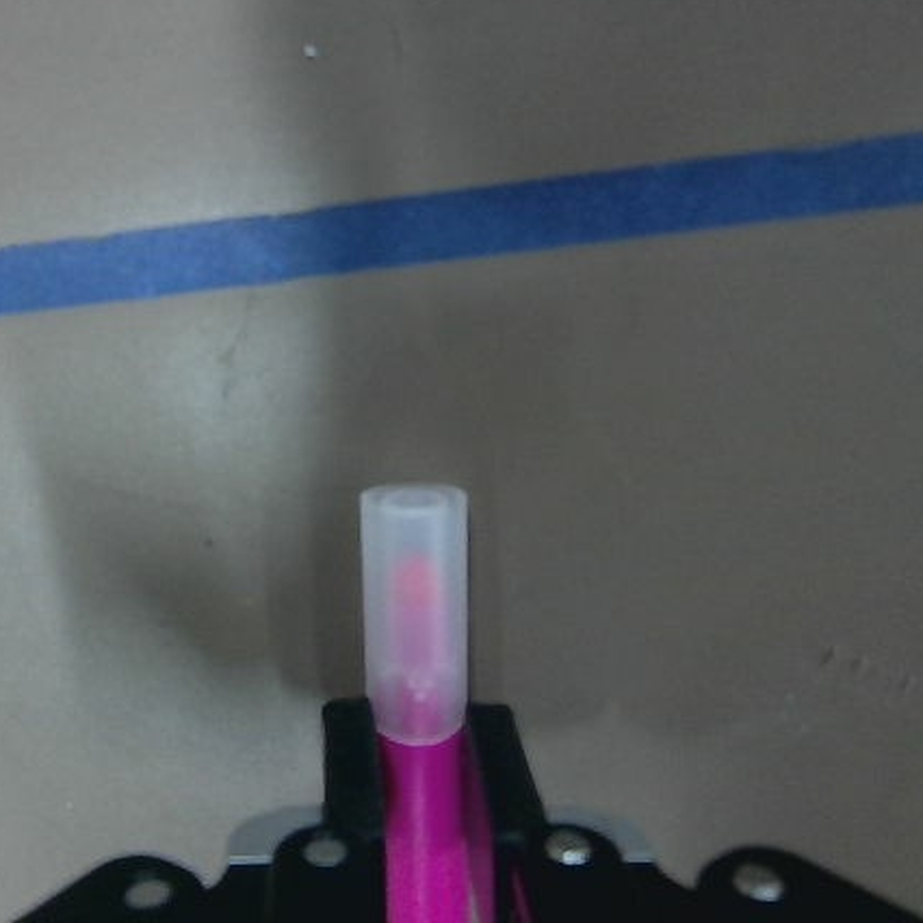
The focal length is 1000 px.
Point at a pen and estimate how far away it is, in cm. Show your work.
Pixel: (412, 523)
Endpoints: (374, 705), (465, 703)
Size in pixels = sqrt((465 - 374)^2 + (705 - 703)^2) = 91 px
Real size: about 1.4 cm
Distance from the camera = focal length * real size / size in pixels = 1000 * 1.4 / 91 = 15.4 cm
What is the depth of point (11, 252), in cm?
15.0
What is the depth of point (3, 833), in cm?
16.9
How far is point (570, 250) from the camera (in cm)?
14.7
